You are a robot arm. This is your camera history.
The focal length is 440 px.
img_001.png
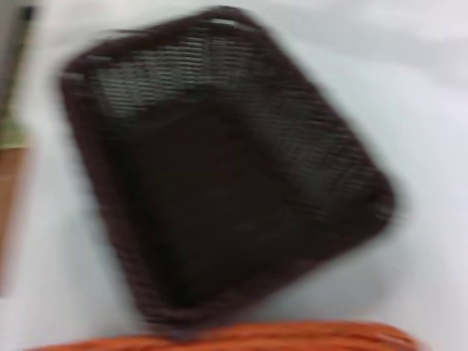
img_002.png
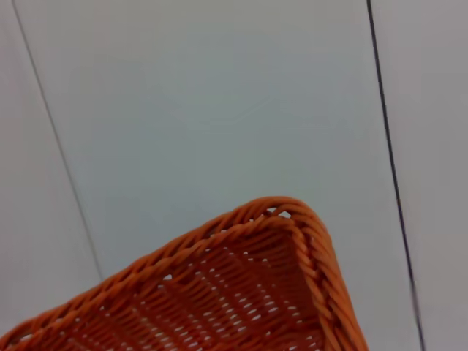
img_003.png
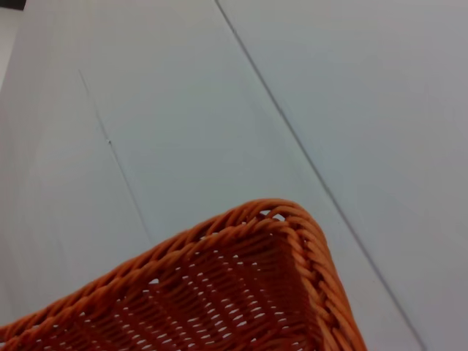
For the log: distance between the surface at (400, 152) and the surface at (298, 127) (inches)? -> 5 inches
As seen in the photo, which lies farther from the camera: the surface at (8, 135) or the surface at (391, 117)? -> The surface at (8, 135)
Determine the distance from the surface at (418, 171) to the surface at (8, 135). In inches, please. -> 41 inches
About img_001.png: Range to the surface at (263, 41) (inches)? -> 19 inches
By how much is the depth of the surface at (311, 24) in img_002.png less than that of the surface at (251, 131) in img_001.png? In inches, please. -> 4 inches
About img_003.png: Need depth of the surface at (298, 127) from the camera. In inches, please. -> 22 inches
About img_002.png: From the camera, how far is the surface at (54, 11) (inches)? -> 20 inches
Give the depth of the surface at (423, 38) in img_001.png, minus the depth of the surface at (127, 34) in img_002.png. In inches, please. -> 4 inches
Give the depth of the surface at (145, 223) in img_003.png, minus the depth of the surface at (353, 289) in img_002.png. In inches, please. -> 11 inches
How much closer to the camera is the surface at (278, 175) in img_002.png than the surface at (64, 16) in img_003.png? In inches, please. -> 19 inches
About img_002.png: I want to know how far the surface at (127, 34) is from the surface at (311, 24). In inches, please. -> 8 inches
